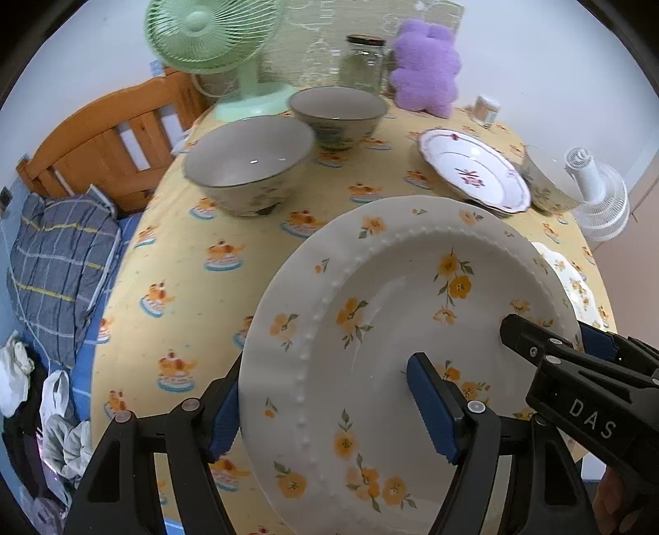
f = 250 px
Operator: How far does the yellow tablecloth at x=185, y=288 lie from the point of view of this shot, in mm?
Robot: Around 208 mm.
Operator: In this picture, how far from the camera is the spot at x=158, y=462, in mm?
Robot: Its depth is about 136 mm.
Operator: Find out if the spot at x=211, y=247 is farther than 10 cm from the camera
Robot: Yes
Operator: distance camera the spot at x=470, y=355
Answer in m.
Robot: It's 0.127 m away.
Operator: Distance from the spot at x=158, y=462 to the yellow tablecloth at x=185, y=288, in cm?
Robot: My estimate is 16.4 cm.
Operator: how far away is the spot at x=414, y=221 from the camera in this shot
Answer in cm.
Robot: 12.3 cm.
